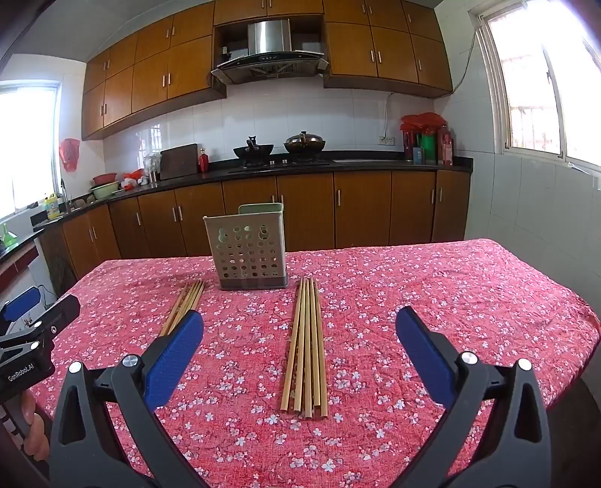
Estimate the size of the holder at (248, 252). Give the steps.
True span ≈ 15.6 cm
Edge pixels: (242, 205), (248, 289)
Span in the image = sqrt((248 - 242)^2 + (289 - 205)^2) = 84 px
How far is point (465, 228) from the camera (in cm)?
162.2
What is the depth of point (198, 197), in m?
1.513
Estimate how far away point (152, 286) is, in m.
0.420
